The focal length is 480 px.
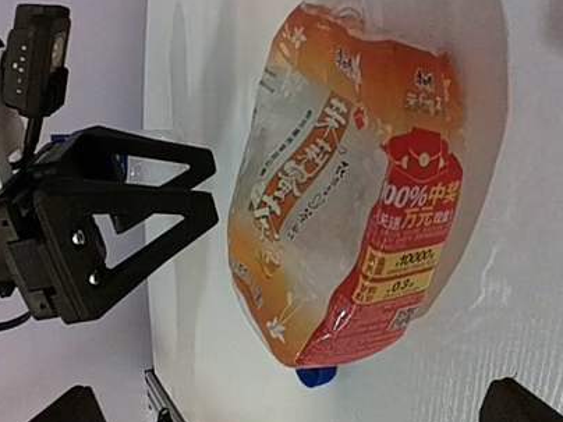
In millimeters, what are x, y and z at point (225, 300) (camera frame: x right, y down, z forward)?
(-51, 81, 427)

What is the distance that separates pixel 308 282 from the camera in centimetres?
19.0

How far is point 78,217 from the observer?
0.660ft

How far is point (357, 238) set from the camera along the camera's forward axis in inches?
6.70

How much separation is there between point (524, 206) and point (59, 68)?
0.227m

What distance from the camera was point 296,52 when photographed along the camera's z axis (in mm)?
210

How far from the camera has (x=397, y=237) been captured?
163 millimetres

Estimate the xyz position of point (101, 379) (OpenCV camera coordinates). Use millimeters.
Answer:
(-310, 295, 749)

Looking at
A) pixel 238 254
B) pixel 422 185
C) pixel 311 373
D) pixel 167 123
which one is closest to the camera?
pixel 422 185

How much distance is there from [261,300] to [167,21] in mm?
440

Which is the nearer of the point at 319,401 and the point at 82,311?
the point at 82,311

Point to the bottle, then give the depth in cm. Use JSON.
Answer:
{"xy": [357, 167], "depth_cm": 17.3}

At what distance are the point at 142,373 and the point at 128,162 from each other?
613 millimetres

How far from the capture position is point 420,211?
0.162m

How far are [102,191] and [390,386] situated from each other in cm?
17.4

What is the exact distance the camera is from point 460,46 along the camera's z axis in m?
0.181

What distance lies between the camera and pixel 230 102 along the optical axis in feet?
1.261

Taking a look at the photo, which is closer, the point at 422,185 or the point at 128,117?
the point at 422,185
